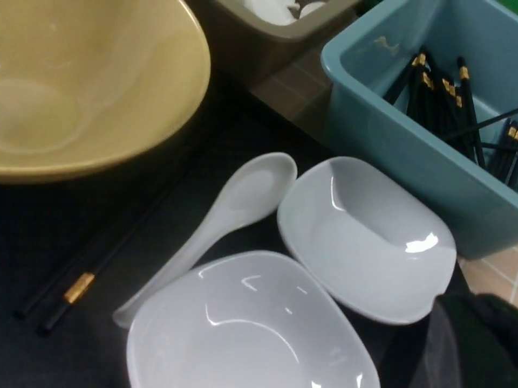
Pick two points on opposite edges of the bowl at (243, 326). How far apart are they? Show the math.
Real span ≈ 12.5 cm
Opposite edges: (134, 319), (346, 319)
Span in the image = 346 - 134 = 212 px
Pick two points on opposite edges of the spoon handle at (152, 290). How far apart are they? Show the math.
Real span ≈ 8.9 cm
Opposite edges: (118, 325), (214, 227)
Span in the image = sqrt((214 - 118)^2 + (325 - 227)^2) = 137 px
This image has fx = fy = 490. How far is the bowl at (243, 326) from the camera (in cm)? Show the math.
Depth = focal length * real span / span in the image = 490 * 12.5 / 212 = 28.9 cm
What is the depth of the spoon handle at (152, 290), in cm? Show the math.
Depth = focal length * real span / span in the image = 490 * 8.9 / 137 = 31.8 cm
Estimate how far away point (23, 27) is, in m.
0.342
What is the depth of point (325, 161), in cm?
38.2
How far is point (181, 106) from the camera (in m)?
0.299
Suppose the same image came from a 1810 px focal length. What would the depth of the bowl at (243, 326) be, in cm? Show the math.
Depth = focal length * real span / span in the image = 1810 * 12.5 / 212 = 106.7 cm
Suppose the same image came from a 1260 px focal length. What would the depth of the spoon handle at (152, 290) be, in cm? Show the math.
Depth = focal length * real span / span in the image = 1260 * 8.9 / 137 = 81.9 cm
